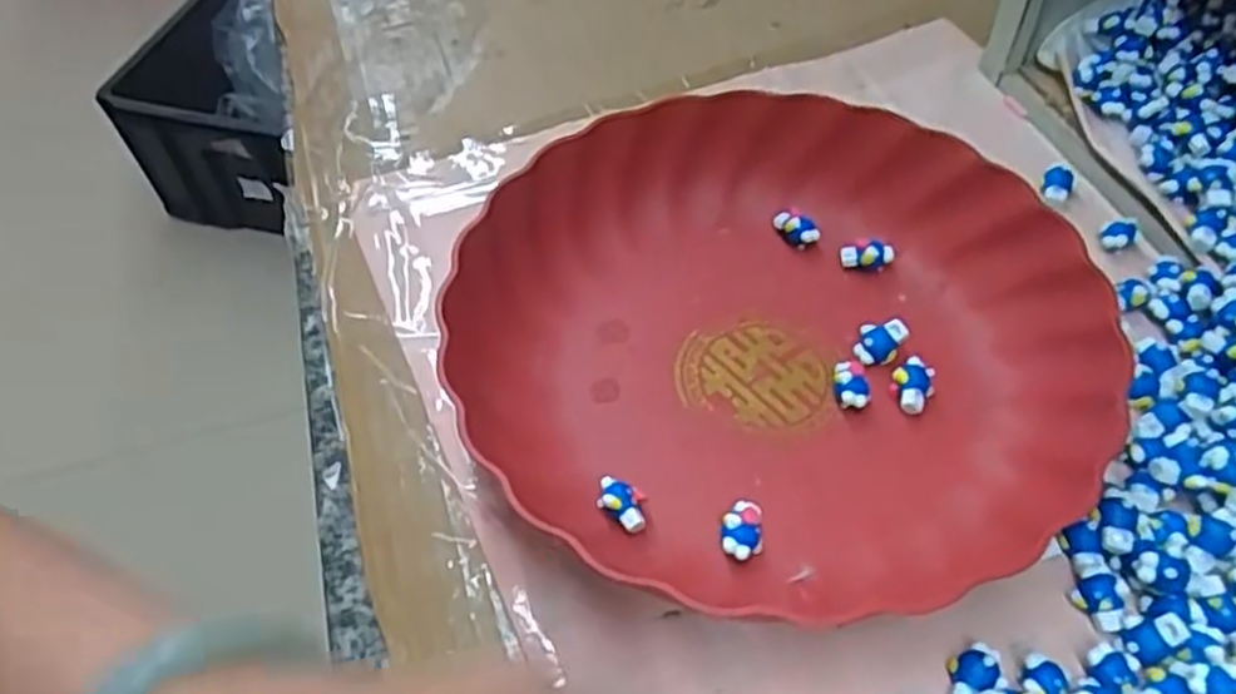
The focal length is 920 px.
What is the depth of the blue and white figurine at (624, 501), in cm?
33.7
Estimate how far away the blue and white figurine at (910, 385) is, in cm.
37.1
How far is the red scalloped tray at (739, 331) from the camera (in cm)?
37.4
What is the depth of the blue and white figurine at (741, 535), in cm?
33.0
